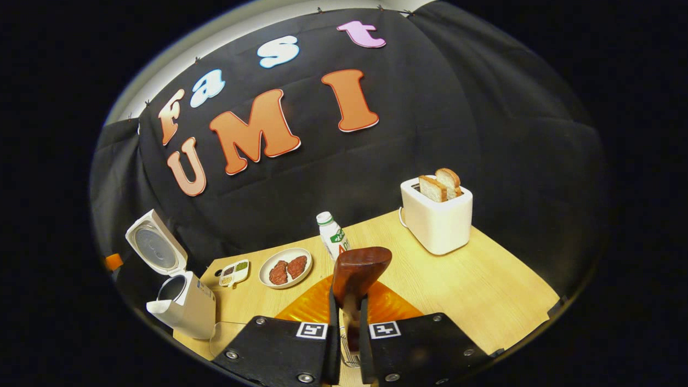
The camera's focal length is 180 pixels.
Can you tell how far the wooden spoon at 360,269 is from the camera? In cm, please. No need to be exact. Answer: 8 cm
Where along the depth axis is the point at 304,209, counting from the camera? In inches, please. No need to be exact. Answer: 20 in
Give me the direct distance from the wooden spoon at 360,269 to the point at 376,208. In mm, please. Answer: 460 mm
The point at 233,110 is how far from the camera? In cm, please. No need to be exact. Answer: 38 cm
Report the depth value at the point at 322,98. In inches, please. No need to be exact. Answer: 16 in
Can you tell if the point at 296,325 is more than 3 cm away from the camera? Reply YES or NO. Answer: YES
